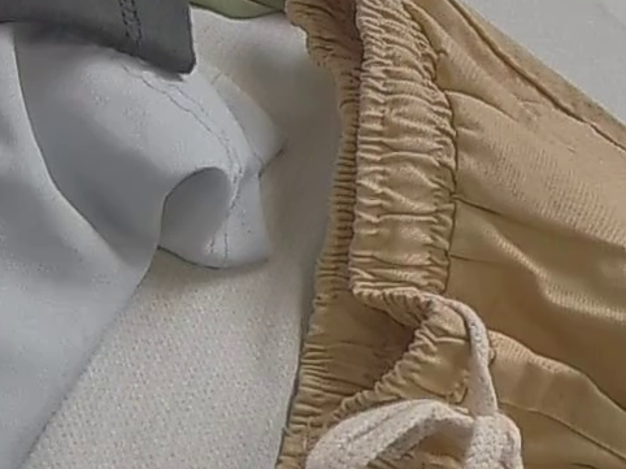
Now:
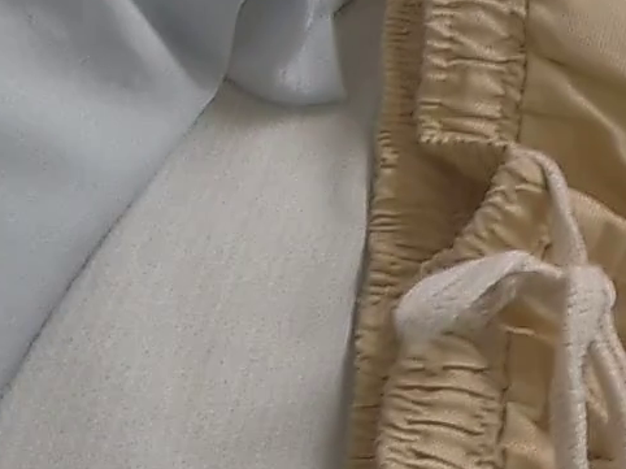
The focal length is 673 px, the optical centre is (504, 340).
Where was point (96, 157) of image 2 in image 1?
[37, 350]
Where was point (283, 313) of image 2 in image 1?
out of view
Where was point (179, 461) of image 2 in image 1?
out of view
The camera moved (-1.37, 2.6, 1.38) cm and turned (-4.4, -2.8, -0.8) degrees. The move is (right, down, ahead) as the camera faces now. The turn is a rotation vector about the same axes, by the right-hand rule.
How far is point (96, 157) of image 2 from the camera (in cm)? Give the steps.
In image 1: (37, 350)
Lens distortion: too large to triangulate
Estimated depth ≈ 11.4 cm
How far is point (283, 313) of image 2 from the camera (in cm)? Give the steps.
In image 1: out of view, so can't triangulate
Estimated depth ≈ 14.3 cm
